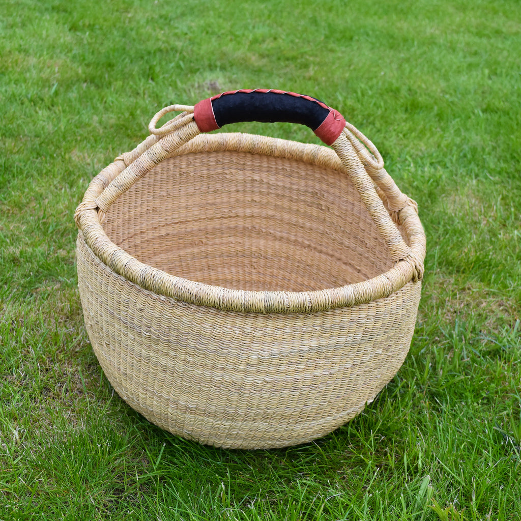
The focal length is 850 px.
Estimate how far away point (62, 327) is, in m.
1.173
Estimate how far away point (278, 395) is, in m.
0.930
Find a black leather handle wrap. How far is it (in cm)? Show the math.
Pixel: (267, 109)
Endpoints: (212, 106), (328, 112)
Size in the image = √((328 - 212)² + (112 - 106)²) = 116 px
Real size ≈ 12.9 cm
Distance from the camera = focal length · real size / size in the image = 850 · 12.9 / 116 = 94.5 cm
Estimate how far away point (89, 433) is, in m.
1.018
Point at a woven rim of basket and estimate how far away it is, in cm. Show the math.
Pixel: (234, 296)
Endpoints: (78, 210), (421, 262)
Size in the image = √((421 - 78)² + (262 - 210)²) = 347 px
Real size ≈ 37.8 cm
Distance from the camera = focal length · real size / size in the image = 850 · 37.8 / 347 = 92.6 cm
